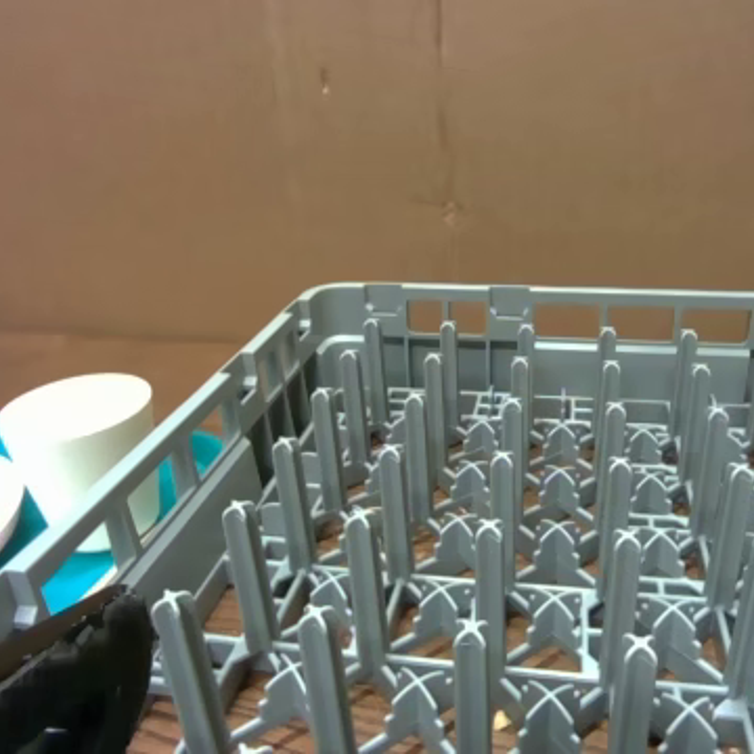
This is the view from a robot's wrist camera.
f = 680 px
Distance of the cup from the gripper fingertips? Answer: 34.2 cm in a straight line.
